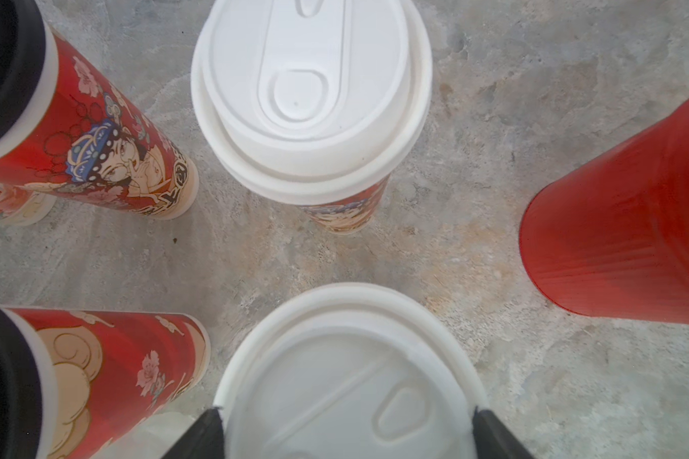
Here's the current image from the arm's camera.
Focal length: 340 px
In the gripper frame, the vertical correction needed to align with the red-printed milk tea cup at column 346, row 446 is 1.1 centimetres down.
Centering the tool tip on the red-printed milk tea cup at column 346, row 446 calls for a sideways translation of 0.3 centimetres to the left.
